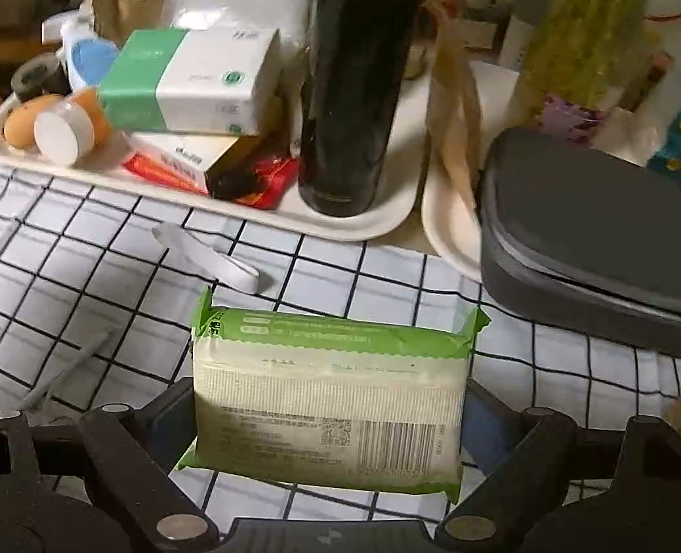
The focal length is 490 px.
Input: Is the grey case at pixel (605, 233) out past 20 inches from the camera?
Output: No
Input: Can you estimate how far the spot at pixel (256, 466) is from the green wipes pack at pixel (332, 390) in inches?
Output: 1.1 inches
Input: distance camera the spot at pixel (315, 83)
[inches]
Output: The depth is 12.0 inches.
